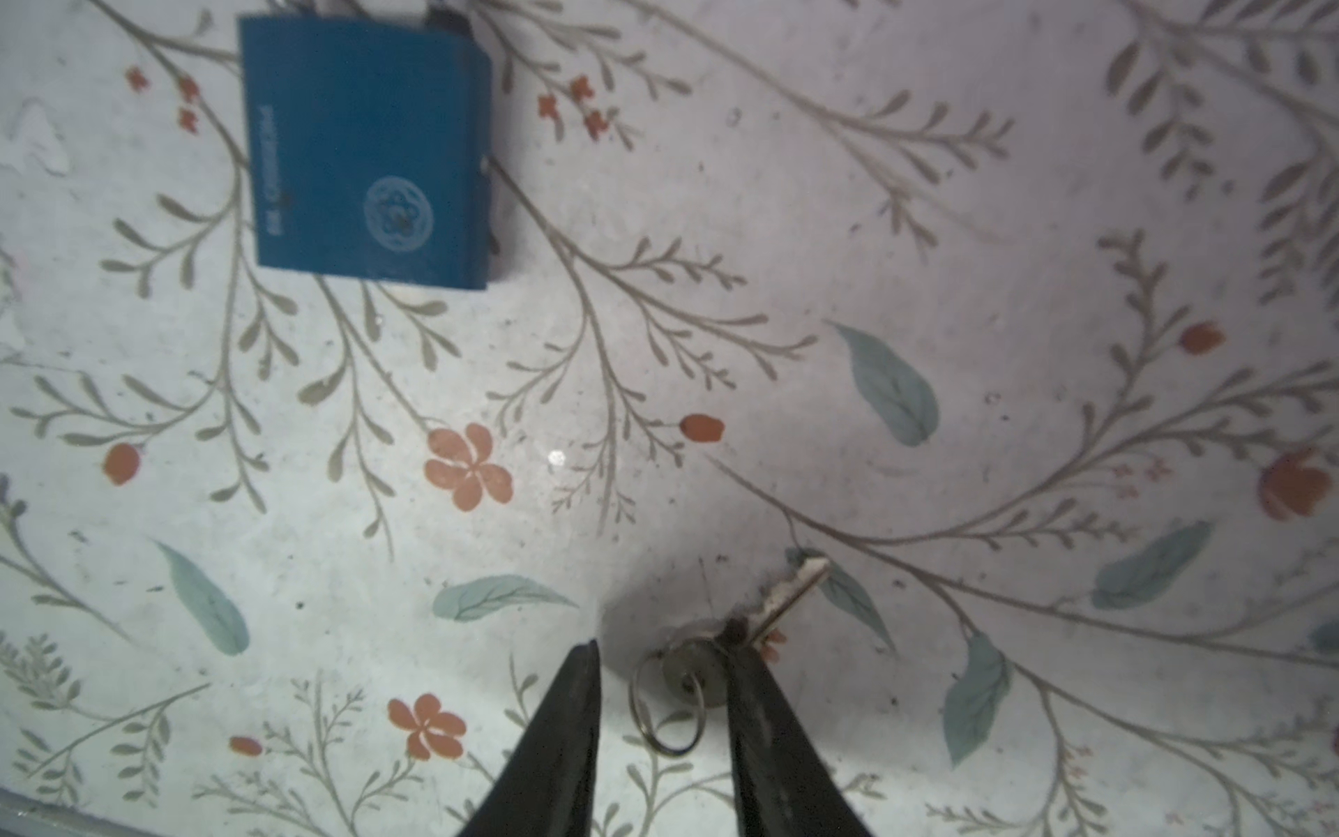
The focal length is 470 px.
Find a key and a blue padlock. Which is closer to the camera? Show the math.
Key: pixel (692, 671), depth ≈ 10.2 cm
Blue padlock: pixel (367, 153), depth ≈ 7.1 cm
Depths: 7.1 < 10.2
Closer: blue padlock
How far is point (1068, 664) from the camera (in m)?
0.096
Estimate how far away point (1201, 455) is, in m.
0.085
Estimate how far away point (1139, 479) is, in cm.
8.6
